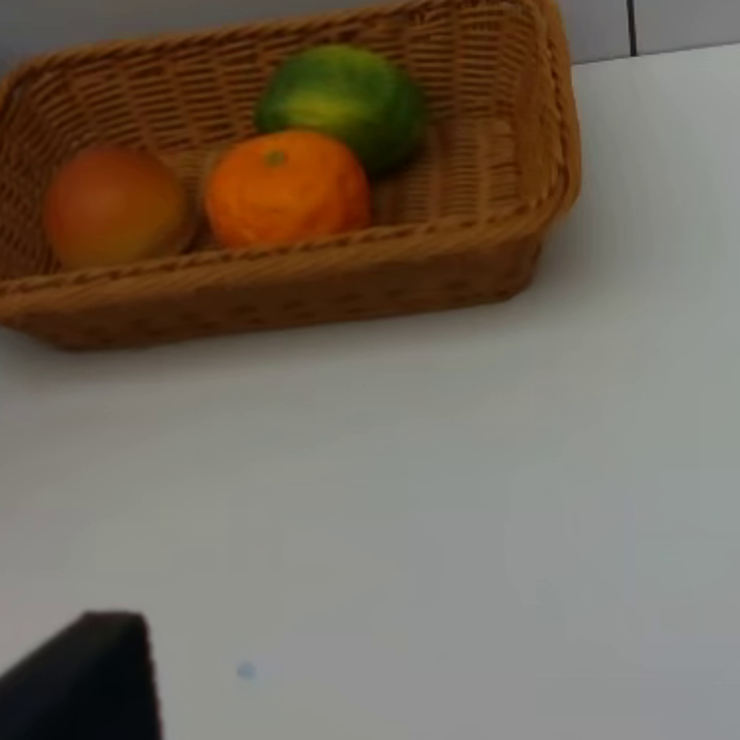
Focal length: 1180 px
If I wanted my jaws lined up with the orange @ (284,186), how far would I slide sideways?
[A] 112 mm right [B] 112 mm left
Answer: B
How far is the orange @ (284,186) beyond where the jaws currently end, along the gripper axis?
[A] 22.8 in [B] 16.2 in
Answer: B
